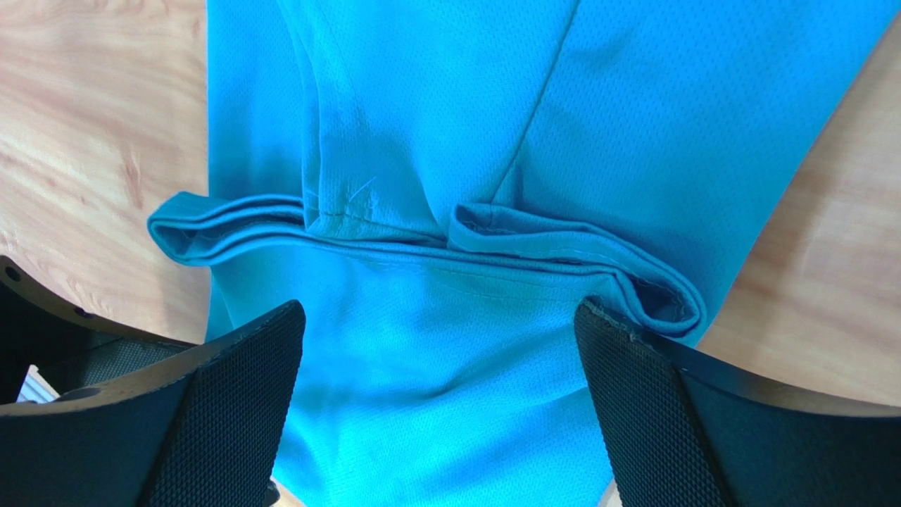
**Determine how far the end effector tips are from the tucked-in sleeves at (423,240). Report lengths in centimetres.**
My estimate: 2.5 cm.

